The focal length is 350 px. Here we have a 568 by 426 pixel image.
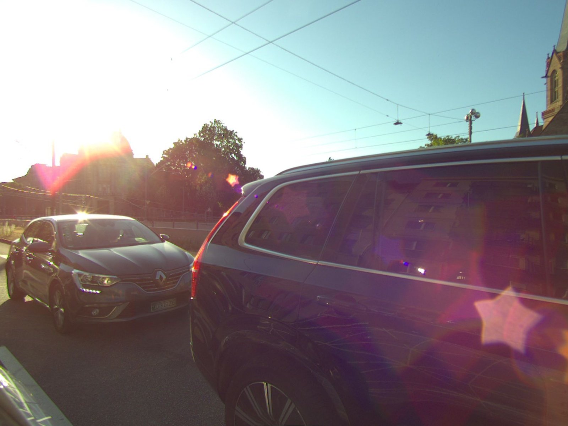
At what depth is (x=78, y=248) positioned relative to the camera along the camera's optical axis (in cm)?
490

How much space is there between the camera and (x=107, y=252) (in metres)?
4.75

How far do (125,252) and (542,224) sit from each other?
4501 mm

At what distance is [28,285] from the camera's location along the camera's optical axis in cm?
547

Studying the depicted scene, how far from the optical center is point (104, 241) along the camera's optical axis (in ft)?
23.6

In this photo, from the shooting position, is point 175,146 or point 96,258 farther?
point 175,146

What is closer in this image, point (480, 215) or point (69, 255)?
point (480, 215)

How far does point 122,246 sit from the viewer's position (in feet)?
17.1

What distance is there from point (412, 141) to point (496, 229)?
1.61 ft

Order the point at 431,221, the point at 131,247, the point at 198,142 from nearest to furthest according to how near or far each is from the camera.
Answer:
1. the point at 431,221
2. the point at 131,247
3. the point at 198,142

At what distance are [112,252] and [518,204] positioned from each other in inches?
188

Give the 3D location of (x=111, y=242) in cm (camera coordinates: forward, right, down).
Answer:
(615, -294, 49)

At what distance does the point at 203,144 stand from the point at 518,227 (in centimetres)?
7427

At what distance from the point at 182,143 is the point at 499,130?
77360 millimetres

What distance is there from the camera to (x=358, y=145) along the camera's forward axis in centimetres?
182

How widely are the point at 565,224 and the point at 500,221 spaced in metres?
0.23

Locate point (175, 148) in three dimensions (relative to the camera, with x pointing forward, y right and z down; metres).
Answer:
(73.17, -22.11, -12.79)

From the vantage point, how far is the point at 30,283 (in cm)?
544

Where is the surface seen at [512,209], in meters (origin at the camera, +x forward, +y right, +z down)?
(1.25, 0.83, -0.01)

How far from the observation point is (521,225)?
4.11ft

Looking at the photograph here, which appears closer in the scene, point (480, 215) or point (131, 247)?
point (480, 215)

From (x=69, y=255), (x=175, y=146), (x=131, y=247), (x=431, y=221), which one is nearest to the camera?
(x=431, y=221)

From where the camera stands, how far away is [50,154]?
97.4 ft
